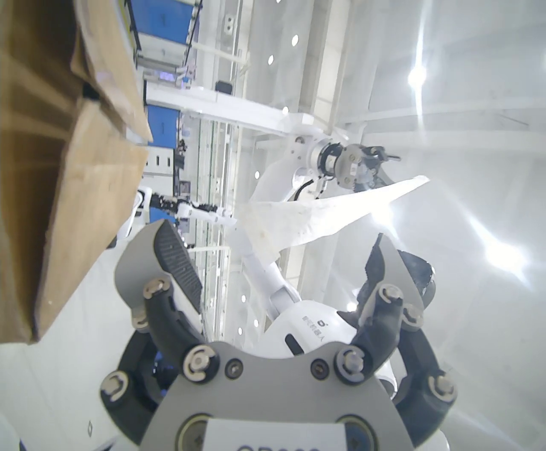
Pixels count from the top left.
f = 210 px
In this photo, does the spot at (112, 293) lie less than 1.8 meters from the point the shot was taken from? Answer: No.
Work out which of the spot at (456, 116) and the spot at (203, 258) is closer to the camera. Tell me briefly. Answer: The spot at (456, 116), I think.
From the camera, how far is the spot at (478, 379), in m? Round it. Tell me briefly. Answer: Approximately 2.8 meters.
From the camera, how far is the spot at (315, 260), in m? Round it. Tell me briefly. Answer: Approximately 6.3 meters.
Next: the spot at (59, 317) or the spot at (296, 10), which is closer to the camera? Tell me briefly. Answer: It looks like the spot at (59, 317) is nearer.
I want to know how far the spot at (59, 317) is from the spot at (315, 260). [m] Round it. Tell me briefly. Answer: Around 5.6 meters.
